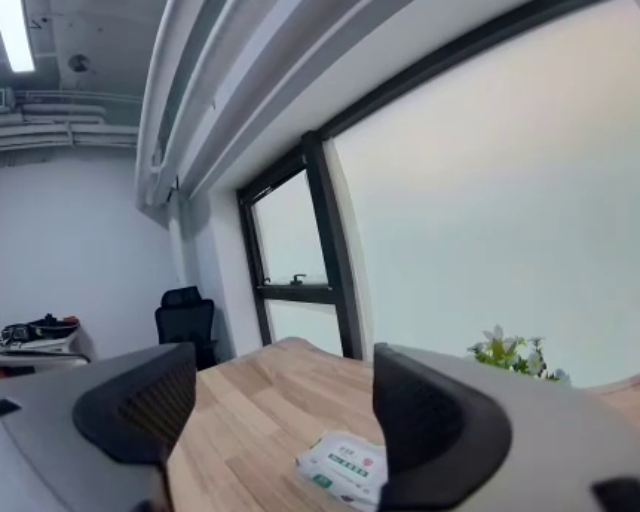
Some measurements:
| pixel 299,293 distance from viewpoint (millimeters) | 1452 |
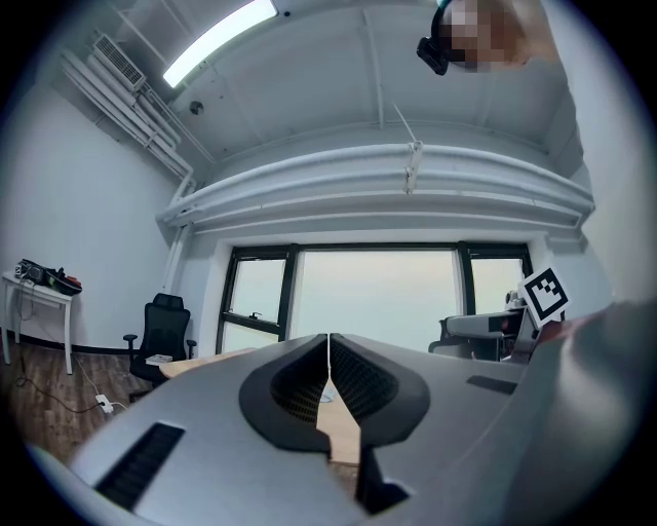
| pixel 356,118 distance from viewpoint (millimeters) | 1457 |
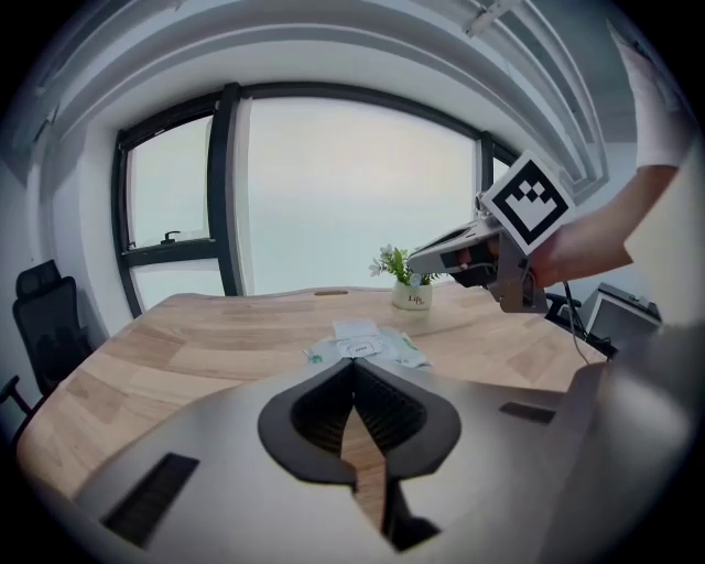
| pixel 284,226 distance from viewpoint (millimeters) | 836 |
